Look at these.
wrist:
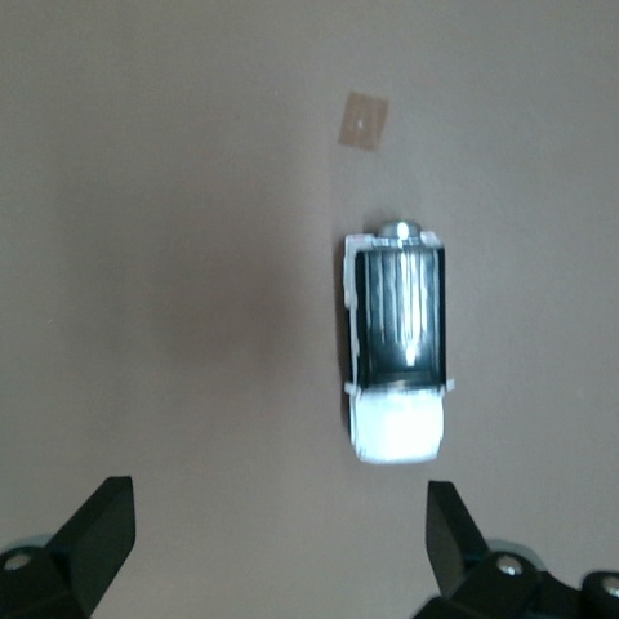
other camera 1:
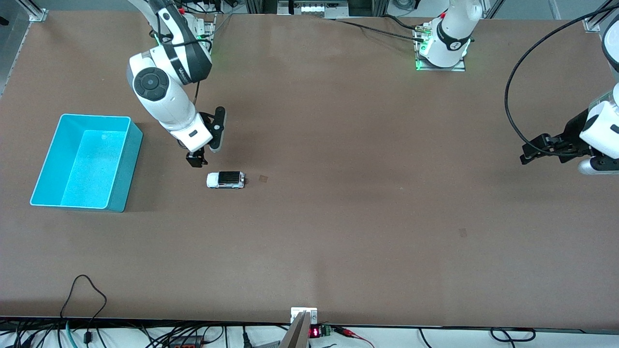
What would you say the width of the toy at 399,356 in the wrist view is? 4.8 cm.
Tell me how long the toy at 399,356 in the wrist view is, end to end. 12.7 cm.
